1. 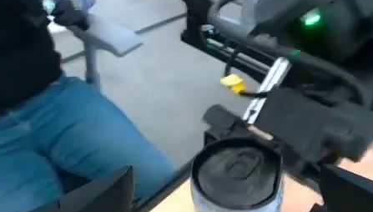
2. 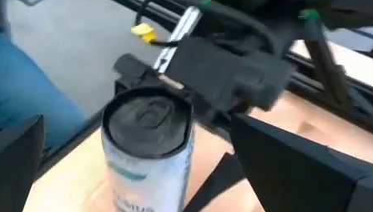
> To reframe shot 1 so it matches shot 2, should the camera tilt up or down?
down
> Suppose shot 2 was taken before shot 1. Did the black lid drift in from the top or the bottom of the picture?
the top
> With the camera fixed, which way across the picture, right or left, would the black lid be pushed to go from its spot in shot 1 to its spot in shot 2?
left
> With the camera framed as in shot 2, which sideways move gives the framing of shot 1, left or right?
left
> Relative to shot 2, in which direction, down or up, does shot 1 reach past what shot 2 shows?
up
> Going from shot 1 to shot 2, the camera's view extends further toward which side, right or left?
right
